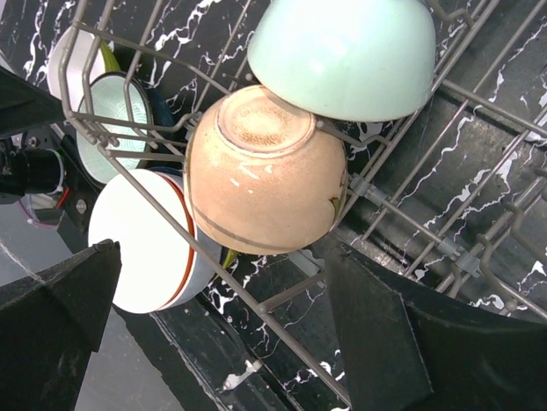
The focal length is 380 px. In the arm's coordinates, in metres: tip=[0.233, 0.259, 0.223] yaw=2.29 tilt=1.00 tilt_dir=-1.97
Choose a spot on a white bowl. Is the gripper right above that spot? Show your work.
White bowl: at (157, 285)
Where the gripper would land: (321, 229)
Error right in the image ≈ -0.130 m
Error up in the image ≈ -0.048 m
Image right, in the arm's axes = (cos(yaw), sin(yaw)) = (cos(2.29), sin(2.29)) = (-0.659, 0.752)
Image up, in the arm's axes = (-sin(yaw), cos(yaw)) = (-0.752, -0.659)
Move = error right × image right + error up × image up = -0.130 × (-0.659, 0.752) + (-0.048) × (-0.752, -0.659) = (0.122, -0.066) m
Target = tip + move = (0.233, 0.259) + (0.122, -0.066) = (0.355, 0.193) m
Length of the move = √(0.122² + (-0.066)²) = 0.139 m
Lined up (within 0.02 m)? 0.139 ≥ 0.02, so no
